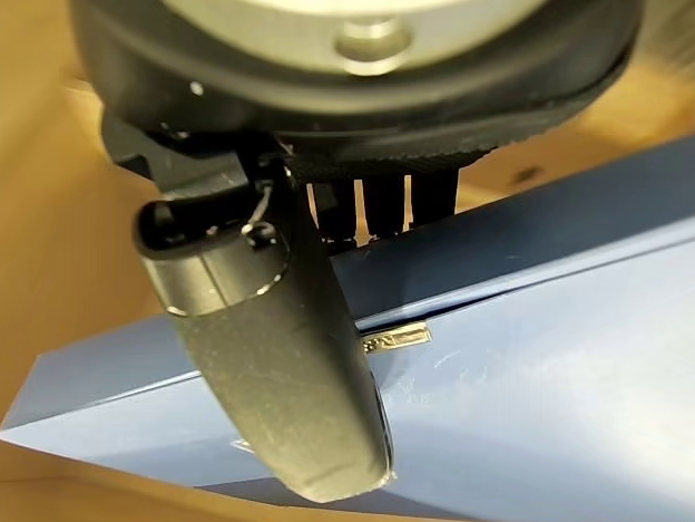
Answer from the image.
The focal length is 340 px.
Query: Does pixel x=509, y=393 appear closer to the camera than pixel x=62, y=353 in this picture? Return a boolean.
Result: True
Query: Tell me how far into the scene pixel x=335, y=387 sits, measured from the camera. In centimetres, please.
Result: It's roughly 6.2 centimetres from the lens.
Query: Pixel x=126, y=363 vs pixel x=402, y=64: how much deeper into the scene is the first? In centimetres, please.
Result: 7.6 centimetres more distance.
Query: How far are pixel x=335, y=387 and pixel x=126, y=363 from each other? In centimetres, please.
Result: About 10.1 centimetres apart.
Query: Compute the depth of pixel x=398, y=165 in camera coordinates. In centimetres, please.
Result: Roughly 7.8 centimetres from the viewpoint.
